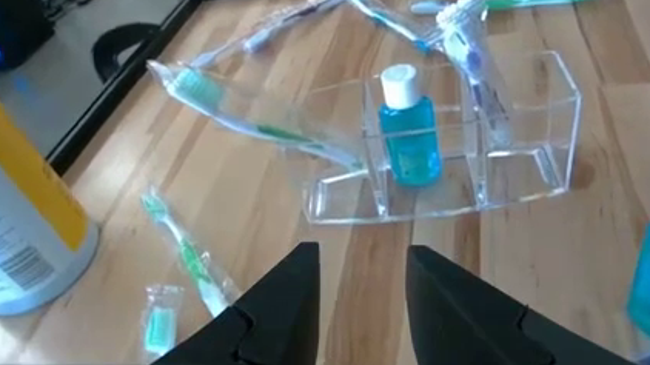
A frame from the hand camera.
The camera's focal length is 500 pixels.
**Question:** With respect to the gripper, is the blue bottle at [405, 123] located on the left or on the right?
**Answer:** right

**Question:** Forward distance along the gripper's pointing direction, fingertips to the blue bottle at [405, 123] in millimetres? Leave out the unit.
**Answer:** 232

